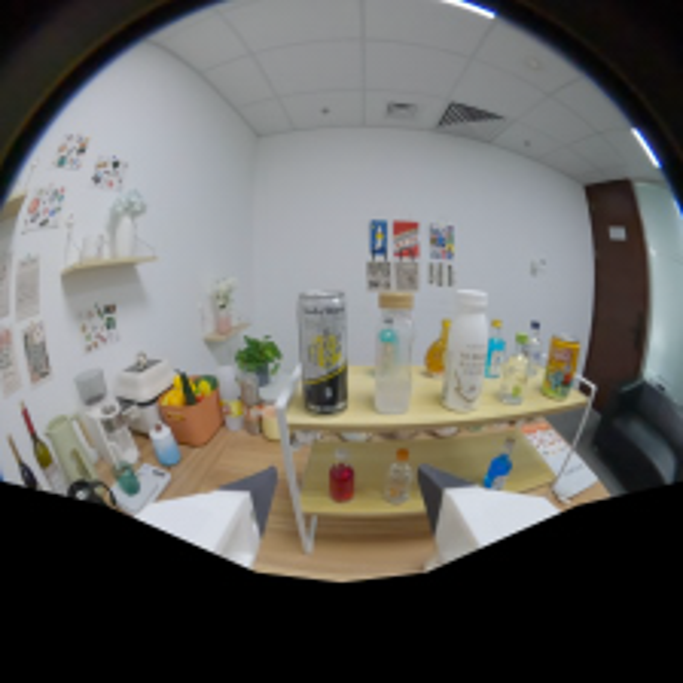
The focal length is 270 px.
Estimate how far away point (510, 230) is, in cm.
183.7
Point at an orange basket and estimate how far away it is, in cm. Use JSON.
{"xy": [190, 416], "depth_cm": 66.4}
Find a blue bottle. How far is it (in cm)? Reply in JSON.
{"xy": [495, 464], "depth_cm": 34.1}
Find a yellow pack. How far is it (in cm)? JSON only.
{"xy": [559, 367], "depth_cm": 28.7}
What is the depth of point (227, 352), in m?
1.679
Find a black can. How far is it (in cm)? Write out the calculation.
Position in the image: (321, 355)
Endpoints: (300, 353), (346, 353)
Apparent size = 346 - 300 = 46 px
Physical size: about 5.1 cm
Depth = focal length * physical size / apparent size = 270 * 5.1 / 46 = 29.9 cm
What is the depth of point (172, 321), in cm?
107.4
